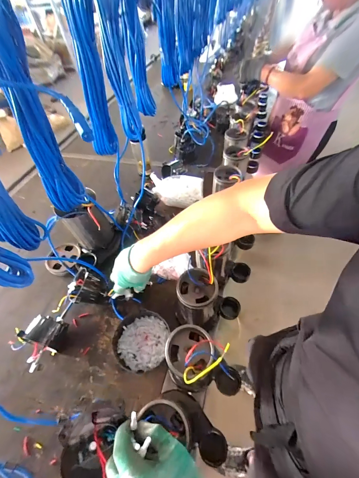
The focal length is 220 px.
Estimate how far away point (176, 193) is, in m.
0.826
